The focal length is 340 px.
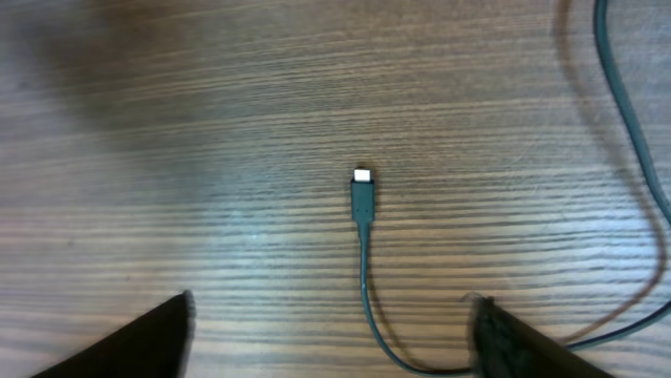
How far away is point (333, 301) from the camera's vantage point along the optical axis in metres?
0.22

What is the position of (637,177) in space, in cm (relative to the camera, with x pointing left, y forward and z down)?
(-14.4, 15.9, -0.5)

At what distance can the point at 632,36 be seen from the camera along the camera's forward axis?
0.441 ft

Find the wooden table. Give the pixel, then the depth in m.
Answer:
(157, 158), 0.186 m

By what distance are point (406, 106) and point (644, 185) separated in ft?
0.39

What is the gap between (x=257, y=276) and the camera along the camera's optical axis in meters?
0.22

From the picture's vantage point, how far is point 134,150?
0.19 metres

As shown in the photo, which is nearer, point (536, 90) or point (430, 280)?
point (536, 90)

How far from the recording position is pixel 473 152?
16.3 centimetres

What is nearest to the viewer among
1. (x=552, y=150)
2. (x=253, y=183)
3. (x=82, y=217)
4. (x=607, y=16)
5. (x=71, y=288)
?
(x=607, y=16)

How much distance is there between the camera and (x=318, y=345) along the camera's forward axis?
0.781ft

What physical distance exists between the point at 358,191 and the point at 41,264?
9.11 inches

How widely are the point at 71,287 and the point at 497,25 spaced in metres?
0.31

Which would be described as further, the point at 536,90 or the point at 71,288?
the point at 71,288

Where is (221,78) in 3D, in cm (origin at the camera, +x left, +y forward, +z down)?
(5.3, 16.2, -5.3)

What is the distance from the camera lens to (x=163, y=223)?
20.6 cm

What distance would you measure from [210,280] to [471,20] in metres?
0.21

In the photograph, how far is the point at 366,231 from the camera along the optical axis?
0.18 m

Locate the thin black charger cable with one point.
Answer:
(365, 261)
